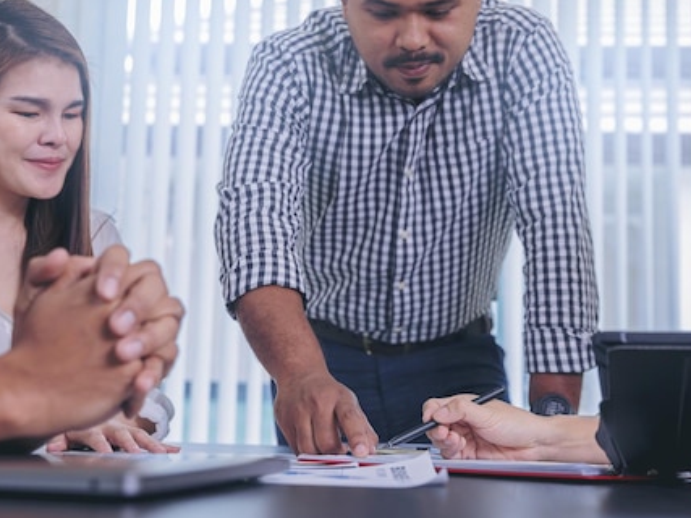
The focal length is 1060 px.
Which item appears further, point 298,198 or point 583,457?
point 298,198

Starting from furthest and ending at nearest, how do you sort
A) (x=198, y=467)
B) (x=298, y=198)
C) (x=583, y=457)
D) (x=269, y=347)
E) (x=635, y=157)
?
(x=635, y=157) > (x=298, y=198) > (x=269, y=347) > (x=583, y=457) > (x=198, y=467)

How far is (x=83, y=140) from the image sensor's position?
6.32 feet

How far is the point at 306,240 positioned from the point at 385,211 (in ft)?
0.53

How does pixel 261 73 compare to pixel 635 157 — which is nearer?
pixel 261 73

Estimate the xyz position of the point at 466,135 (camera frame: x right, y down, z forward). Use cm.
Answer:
(22, -23, 194)

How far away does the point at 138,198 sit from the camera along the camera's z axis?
3.83 metres

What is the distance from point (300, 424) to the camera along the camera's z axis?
1340mm

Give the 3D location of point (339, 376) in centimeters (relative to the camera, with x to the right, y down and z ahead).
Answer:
(-1, 21, 191)

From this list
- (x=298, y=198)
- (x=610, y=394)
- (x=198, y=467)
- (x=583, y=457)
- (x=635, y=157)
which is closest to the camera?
(x=198, y=467)

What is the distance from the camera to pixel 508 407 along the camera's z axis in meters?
1.26

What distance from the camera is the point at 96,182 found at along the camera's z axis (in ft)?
12.5

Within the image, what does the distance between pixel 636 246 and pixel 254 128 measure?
89.0 inches

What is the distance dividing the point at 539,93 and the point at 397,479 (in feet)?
4.15

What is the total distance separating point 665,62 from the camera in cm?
375

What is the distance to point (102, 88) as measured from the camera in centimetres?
383

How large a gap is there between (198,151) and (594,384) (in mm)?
1638

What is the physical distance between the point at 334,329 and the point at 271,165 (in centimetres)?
34

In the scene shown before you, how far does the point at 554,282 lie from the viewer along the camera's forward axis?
1811 mm

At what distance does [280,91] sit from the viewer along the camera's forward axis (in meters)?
1.87

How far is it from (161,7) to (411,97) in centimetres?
225

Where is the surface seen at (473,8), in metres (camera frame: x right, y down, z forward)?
(0.21, -0.42, 1.77)
